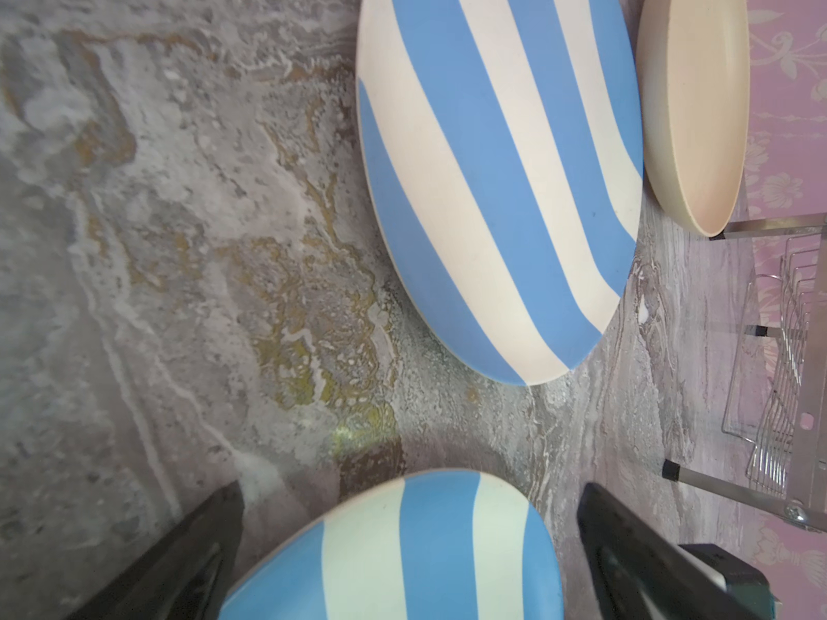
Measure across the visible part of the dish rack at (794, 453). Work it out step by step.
Actual size ~ 23.7 cm
Opposite edges: (785, 218), (785, 520)
Size in the image = 520 - 218 = 302 px
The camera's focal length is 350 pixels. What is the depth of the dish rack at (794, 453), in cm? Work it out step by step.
Depth = focal length * actual size / size in the image = 350 * 23.7 / 302 = 27.5 cm
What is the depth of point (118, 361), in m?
0.081
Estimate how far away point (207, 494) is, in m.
0.094
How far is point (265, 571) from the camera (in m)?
0.096
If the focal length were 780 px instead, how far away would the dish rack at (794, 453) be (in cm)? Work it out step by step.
Depth = focal length * actual size / size in the image = 780 * 23.7 / 302 = 61.2 cm
